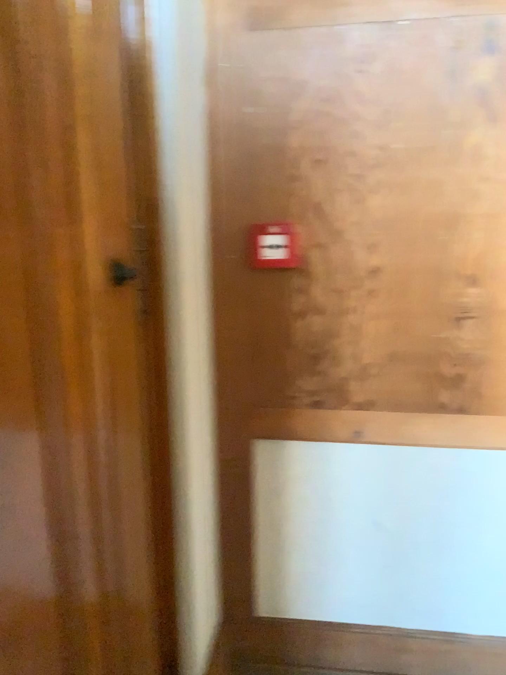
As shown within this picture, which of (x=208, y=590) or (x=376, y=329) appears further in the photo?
(x=208, y=590)

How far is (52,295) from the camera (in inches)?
37.2

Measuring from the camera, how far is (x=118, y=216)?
123cm

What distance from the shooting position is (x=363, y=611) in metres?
1.89

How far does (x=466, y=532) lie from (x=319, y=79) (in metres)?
1.45

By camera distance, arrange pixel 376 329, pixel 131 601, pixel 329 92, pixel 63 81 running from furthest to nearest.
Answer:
pixel 376 329 → pixel 329 92 → pixel 131 601 → pixel 63 81

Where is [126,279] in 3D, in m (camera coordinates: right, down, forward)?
(-0.29, -0.12, 1.31)

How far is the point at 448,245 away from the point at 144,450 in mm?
1015

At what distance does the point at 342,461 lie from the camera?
1806 millimetres

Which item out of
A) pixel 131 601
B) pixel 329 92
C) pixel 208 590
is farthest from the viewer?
pixel 208 590

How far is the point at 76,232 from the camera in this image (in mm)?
1034

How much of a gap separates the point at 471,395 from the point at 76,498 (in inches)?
46.1

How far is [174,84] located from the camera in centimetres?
141

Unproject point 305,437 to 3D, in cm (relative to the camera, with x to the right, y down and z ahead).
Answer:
(17, 34, 179)

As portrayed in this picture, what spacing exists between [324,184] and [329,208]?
69 millimetres

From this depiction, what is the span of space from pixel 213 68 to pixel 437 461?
1357mm

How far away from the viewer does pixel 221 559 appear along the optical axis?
75.2 inches

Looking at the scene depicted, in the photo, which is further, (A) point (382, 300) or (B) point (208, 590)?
(B) point (208, 590)

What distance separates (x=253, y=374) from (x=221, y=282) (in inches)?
12.0

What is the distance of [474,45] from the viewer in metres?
1.50

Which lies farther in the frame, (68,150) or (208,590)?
(208,590)

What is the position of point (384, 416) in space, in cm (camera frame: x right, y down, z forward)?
(41, 27, 173)

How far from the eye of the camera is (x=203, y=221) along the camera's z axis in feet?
5.23
